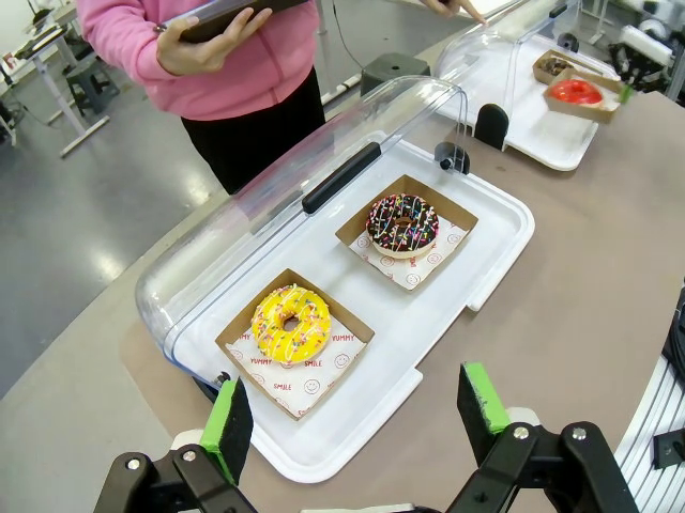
**Wider than 14 centimeters? I mean the yellow-iced sprinkled donut seen at (x=295, y=346).
(A) No
(B) Yes**
(A) No

**Find the distance between the sprinkled chocolate donut seen at (x=400, y=221) and the camera.
(A) 24.6 centimeters
(B) 48.7 centimeters**
(B) 48.7 centimeters

